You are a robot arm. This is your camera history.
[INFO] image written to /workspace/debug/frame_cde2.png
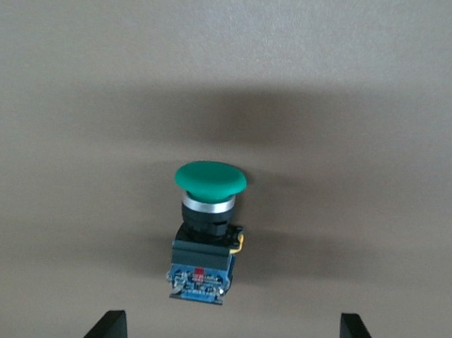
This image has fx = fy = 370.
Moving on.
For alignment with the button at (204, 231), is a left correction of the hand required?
Yes
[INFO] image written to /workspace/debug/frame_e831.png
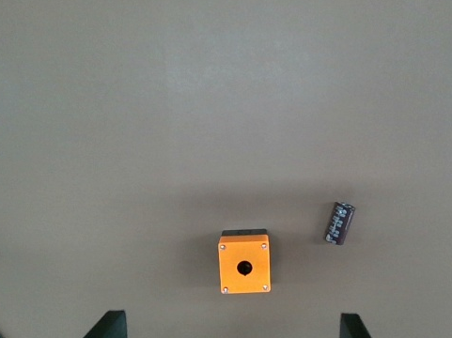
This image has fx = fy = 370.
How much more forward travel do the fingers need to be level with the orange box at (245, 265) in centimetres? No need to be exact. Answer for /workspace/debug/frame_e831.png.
37 centimeters
